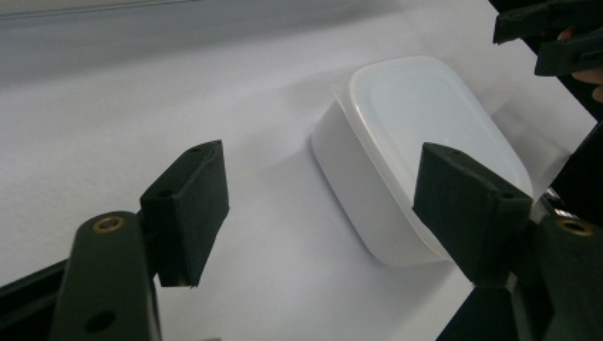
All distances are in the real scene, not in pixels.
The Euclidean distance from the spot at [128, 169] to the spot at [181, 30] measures 11.4 cm.
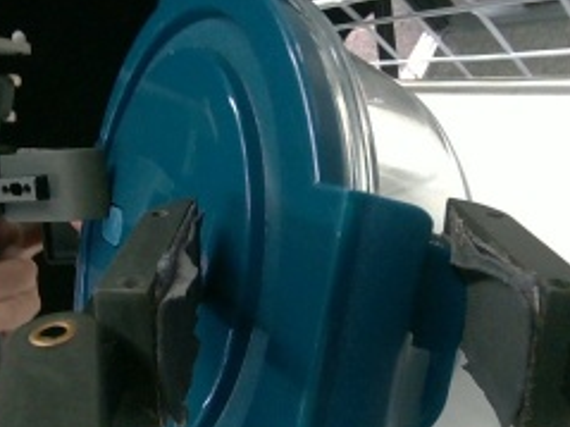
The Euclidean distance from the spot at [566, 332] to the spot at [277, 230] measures 4.5 cm.
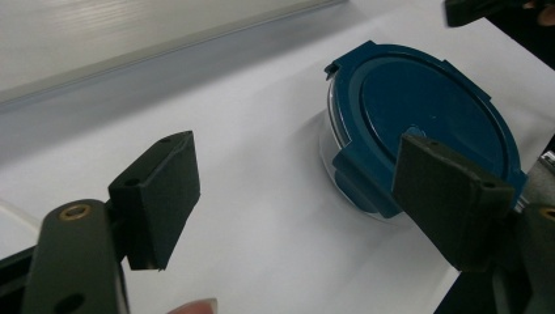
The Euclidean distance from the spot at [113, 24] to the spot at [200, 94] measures 9.3 cm.
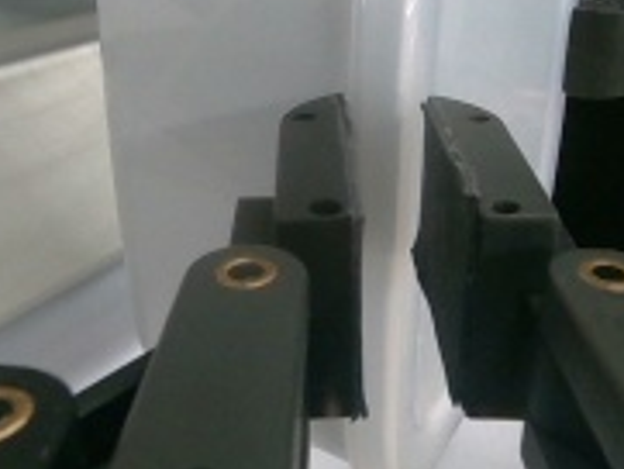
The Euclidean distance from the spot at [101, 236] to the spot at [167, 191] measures 26.5 cm.
